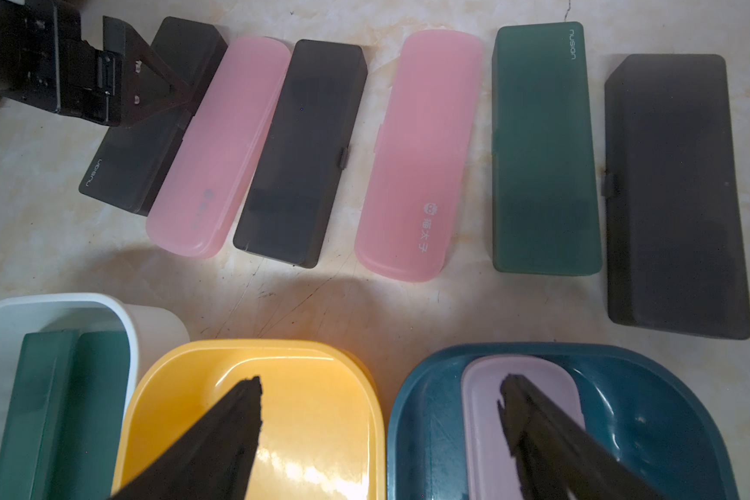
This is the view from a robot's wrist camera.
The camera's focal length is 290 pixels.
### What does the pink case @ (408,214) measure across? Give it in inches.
3.1 in

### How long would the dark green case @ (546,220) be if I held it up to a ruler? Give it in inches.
8.0 in

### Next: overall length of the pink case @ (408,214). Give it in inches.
8.9 in

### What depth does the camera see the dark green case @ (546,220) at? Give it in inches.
8.7 in

